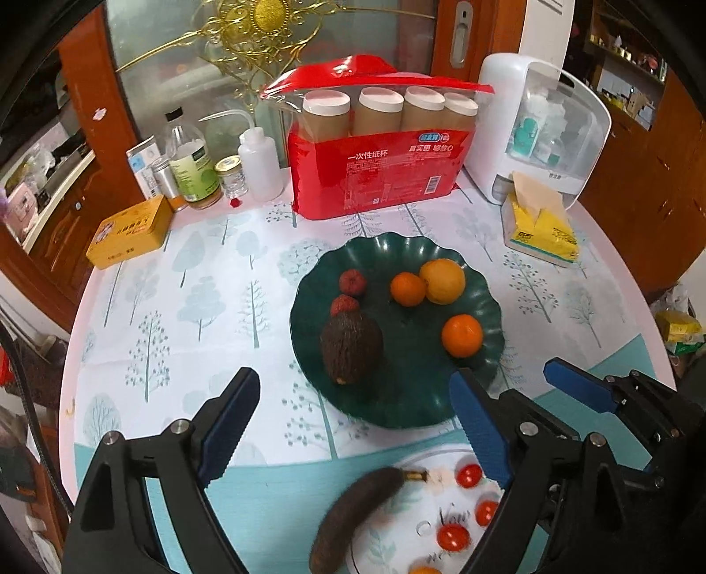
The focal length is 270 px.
Question: How do the brown banana seen at column 353, row 517 and the dark green scalloped plate seen at column 406, row 406 compare, which is closer to the camera?
Answer: The brown banana is nearer.

Question: How do the tree-print cloth seen at column 199, row 309 and the spot at pixel column 288, row 123 compare, which is closer to the camera?
Answer: The spot at pixel column 288, row 123 is nearer.

Question: How do the spot at pixel column 523, row 208 and the white plate seen at column 441, row 521 compare, which is closer to the camera?
Answer: The white plate seen at column 441, row 521 is nearer.

Question: How do the dark avocado seen at column 351, row 347 and the yellow-orange fruit seen at column 442, row 280 compare, which is closer to the camera?
Answer: The dark avocado is nearer.

Question: Give me the depth of the yellow tin seen at column 130, row 232. I need it in inches.
Answer: Its depth is about 13.4 inches.

Question: how much behind the spot at pixel column 351, row 129 is the white dispenser box seen at column 543, row 132
I need it in inches.
Answer: About 2.3 inches further away.

Question: i need the depth for the yellow tissue pack seen at column 541, row 220
I need it in inches.
Answer: 13.0 inches, roughly.

